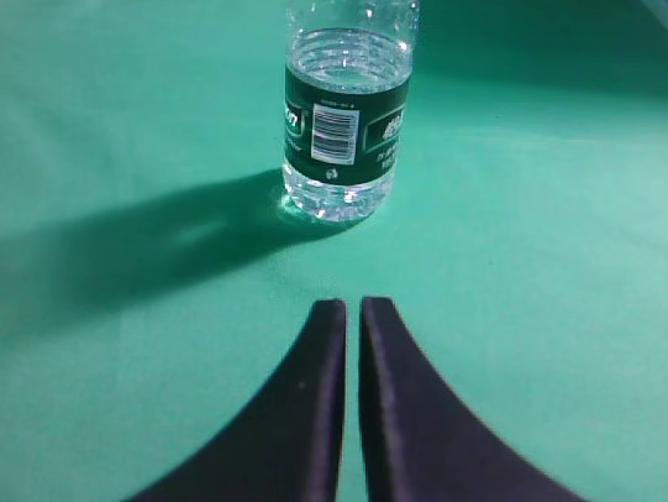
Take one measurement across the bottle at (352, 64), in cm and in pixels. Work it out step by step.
Real size ≈ 5.5 cm
Edge pixels: (287, 63), (411, 66)
Size in the image = sqrt((411 - 287)^2 + (66 - 63)^2) = 124 px
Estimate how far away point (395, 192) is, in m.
0.341
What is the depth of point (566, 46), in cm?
49.8
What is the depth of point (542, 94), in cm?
43.6
